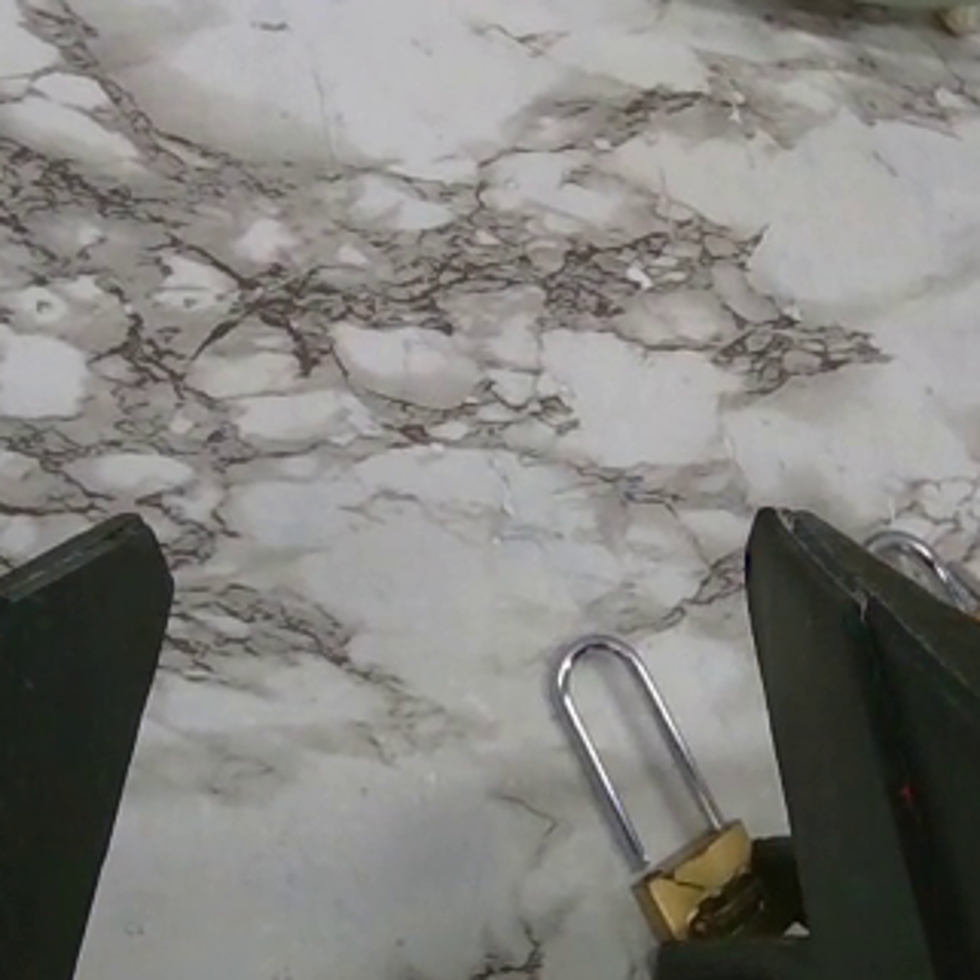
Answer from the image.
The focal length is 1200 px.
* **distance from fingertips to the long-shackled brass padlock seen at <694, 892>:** 16.2 centimeters
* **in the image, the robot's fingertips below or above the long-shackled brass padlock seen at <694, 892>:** above
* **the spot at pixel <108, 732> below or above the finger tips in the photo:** below
